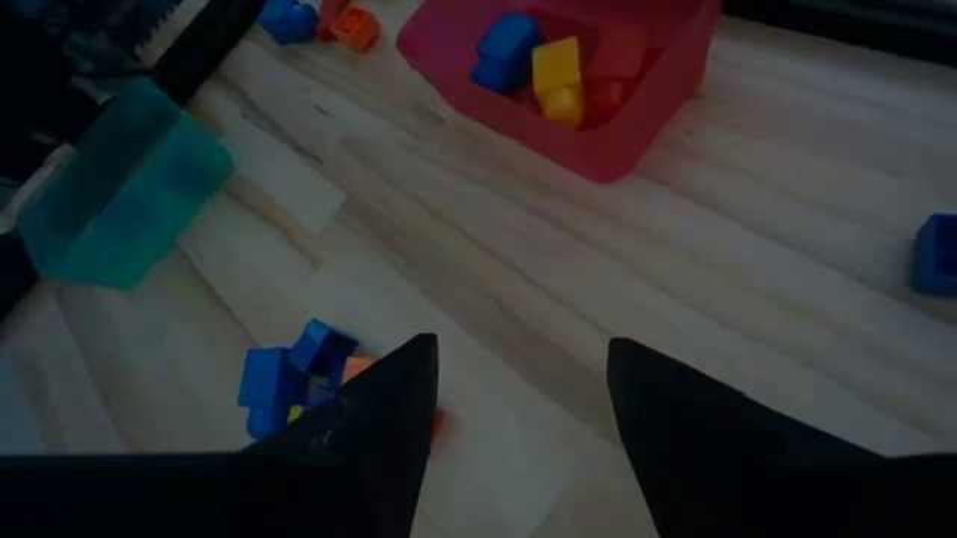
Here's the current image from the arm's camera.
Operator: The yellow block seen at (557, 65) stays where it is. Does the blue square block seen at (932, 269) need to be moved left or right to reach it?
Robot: left
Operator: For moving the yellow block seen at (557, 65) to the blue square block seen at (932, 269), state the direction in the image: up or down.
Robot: down
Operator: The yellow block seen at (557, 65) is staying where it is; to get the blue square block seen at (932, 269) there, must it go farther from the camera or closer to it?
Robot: farther
